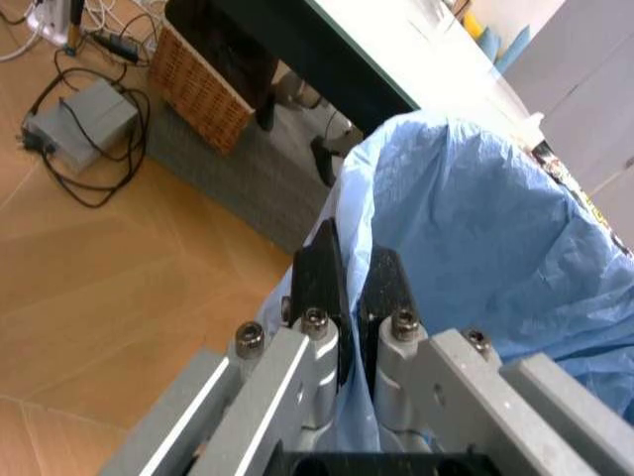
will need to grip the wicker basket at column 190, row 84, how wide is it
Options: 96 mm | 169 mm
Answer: 169 mm
